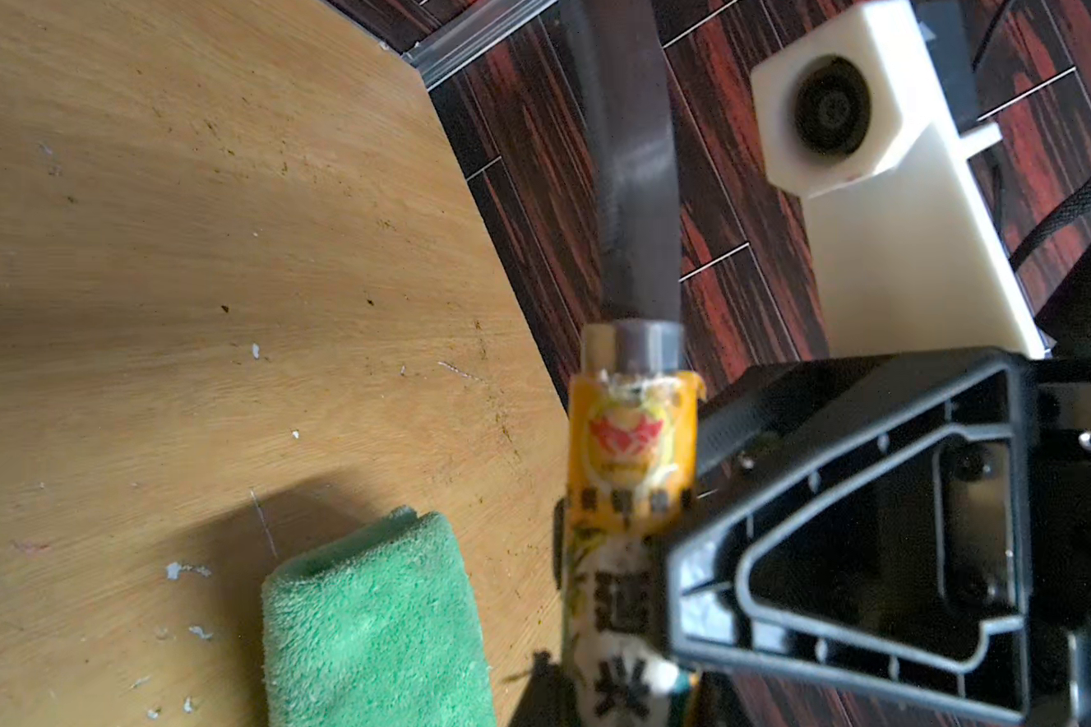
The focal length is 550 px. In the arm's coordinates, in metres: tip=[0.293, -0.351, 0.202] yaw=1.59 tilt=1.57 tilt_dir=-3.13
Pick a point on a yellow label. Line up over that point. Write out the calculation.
Yellow label: at (631, 465)
Where the gripper would land: below the image
Gap right in the image: about -0.040 m
Gap up in the image: about -0.003 m
Image right, in the arm's axes = (cos(yaw), sin(yaw)) = (cos(1.59), sin(1.59)) = (-0.019, 1.000)
Image up, in the arm's axes = (-sin(yaw), cos(yaw)) = (-1.000, -0.019)
Move = gap right * image right + gap up * image up = -0.040 * (-0.019, 1.000) + (-0.003) * (-1.000, -0.019) = (0.004, -0.040) m
New position = tip + move = (0.293, -0.351) + (0.004, -0.040) = (0.297, -0.391) m
Length of the move = sqrt(0.004^2 + (-0.040)^2) = 0.040 m
Lined up before moving (within 0.02 m)? 0.040 >= 0.02, so no
